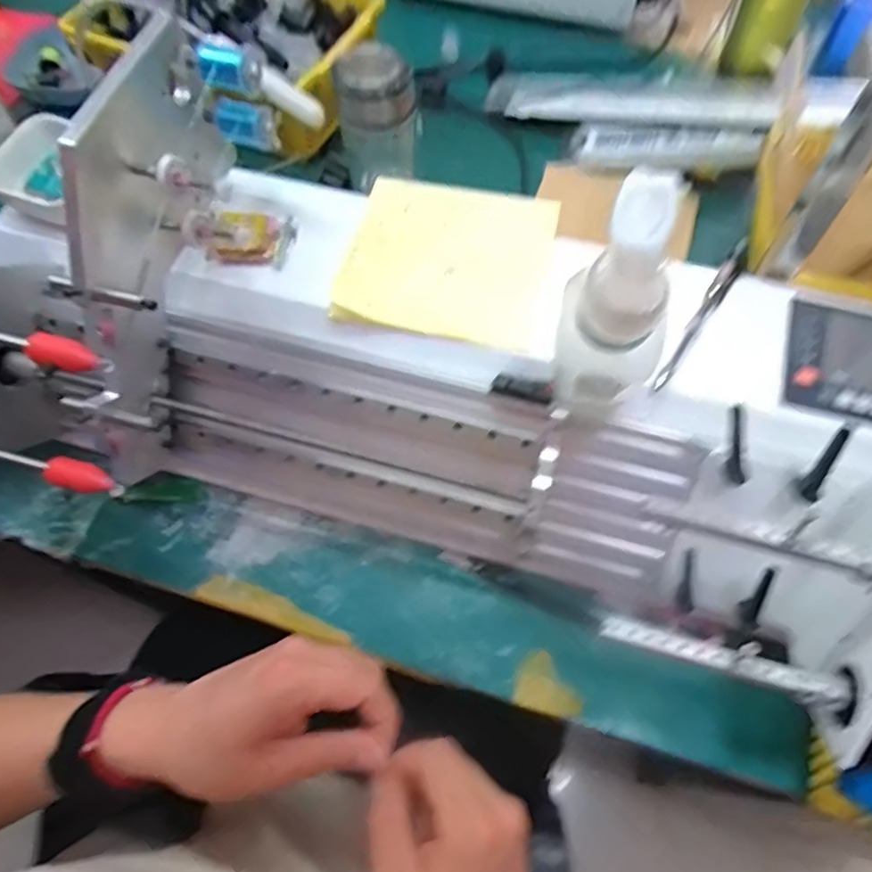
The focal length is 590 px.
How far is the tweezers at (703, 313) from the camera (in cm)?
41.9
